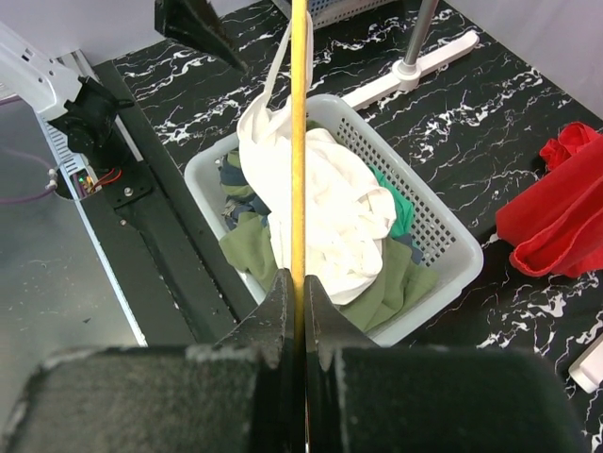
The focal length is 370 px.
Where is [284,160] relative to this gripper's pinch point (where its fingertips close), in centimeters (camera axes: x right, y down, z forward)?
(-2.2, -9.6, 26.1)

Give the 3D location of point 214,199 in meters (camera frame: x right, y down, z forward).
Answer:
(-0.129, -0.044, 0.523)

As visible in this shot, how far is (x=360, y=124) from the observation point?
1.767 ft

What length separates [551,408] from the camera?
31mm

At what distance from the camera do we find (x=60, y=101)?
471 mm

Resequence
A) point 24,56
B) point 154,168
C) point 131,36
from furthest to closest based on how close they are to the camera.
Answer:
point 131,36 → point 154,168 → point 24,56

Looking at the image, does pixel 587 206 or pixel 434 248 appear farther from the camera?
pixel 434 248

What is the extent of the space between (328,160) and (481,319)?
326 mm

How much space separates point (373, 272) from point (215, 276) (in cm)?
28.1

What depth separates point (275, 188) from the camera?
393mm

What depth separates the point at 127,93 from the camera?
71.3cm

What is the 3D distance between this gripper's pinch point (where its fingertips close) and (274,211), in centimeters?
24.5

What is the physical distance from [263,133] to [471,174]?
0.39 meters

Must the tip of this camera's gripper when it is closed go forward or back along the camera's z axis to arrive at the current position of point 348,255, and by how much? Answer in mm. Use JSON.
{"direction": "forward", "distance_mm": 202}

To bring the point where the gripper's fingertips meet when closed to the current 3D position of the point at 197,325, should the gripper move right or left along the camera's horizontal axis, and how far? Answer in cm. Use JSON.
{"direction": "left", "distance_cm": 14.9}

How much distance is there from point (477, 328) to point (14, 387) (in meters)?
0.63

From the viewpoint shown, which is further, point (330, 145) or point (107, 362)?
point (330, 145)

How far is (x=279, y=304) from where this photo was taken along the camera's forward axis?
10.5cm

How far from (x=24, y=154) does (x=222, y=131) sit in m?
0.35

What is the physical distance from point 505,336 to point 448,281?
14.9 cm

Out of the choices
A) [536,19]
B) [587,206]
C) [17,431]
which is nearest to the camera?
[17,431]

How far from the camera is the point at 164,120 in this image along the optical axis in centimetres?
68.2

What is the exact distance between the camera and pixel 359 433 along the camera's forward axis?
30 mm

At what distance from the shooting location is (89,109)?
0.51m

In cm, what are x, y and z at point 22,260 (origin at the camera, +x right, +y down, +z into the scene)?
(-43.4, 4.5, 55.9)

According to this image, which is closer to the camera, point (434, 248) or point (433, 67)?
point (434, 248)

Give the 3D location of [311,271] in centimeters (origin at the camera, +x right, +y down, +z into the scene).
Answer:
(0.6, 4.0, 36.0)
